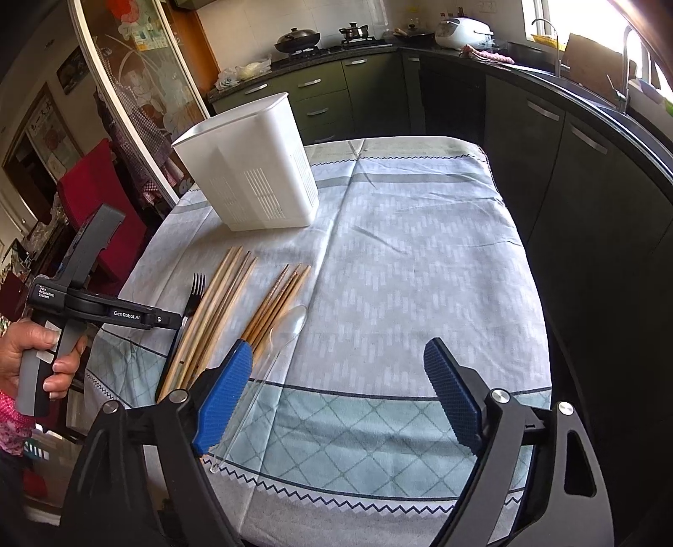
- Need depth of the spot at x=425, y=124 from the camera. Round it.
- Looks like 134 cm.
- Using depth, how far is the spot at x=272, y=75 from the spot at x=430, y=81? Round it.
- approx 94 cm
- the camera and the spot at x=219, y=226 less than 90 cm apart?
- yep
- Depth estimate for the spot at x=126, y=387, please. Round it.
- It's 24 cm away.
